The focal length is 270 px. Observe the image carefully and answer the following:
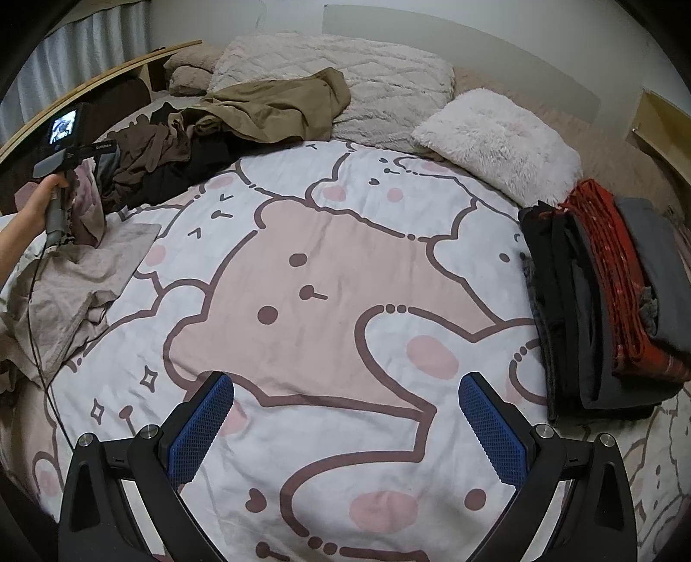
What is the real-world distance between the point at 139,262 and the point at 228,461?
319mm

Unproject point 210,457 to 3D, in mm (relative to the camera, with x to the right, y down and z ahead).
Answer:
(-122, 147, 185)

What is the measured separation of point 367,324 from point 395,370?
0.190ft

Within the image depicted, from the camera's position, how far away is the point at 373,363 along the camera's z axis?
25.4 centimetres

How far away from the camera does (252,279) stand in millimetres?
305

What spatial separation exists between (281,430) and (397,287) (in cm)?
20.3

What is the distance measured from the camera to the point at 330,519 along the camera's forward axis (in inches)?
6.48

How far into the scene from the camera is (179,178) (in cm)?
40.4

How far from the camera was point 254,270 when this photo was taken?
12.36 inches

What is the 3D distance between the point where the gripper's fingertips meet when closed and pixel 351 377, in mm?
123

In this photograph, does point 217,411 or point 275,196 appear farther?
point 275,196

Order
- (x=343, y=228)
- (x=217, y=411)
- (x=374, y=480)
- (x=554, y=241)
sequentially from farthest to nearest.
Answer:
(x=343, y=228) → (x=554, y=241) → (x=374, y=480) → (x=217, y=411)

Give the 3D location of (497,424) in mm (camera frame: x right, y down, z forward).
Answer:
(51, 44, 71)

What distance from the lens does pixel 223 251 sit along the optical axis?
331 mm

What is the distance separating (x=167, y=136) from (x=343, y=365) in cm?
58.6

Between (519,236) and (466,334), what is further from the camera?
(519,236)

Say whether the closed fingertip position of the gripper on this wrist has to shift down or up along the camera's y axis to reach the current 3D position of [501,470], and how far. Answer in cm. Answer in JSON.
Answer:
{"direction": "down", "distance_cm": 2.2}

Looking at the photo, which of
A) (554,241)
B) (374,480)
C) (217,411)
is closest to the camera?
(217,411)

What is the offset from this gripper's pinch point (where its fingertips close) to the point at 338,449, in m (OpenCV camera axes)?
(-0.007, 0.097, 0.074)

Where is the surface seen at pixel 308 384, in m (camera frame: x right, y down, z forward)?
(-0.035, 0.083, 0.238)

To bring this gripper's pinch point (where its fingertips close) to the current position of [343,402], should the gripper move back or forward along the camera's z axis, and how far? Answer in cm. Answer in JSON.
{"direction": "forward", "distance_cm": 10.0}

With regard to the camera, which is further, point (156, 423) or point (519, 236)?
point (519, 236)

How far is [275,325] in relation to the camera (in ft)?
0.89

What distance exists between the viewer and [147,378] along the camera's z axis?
0.724 feet

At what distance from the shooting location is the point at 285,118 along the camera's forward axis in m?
0.48

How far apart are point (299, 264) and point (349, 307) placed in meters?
0.08

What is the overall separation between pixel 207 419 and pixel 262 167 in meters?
0.49
